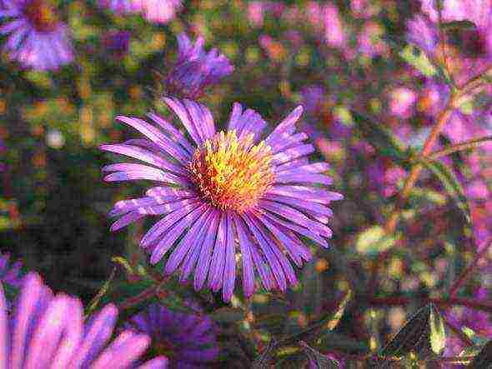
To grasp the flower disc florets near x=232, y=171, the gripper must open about 1.4 cm.
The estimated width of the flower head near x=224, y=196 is 4.1 cm.
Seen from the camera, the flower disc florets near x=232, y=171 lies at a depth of 15.6 cm.
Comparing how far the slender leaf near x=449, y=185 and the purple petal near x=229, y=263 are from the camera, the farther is the slender leaf.
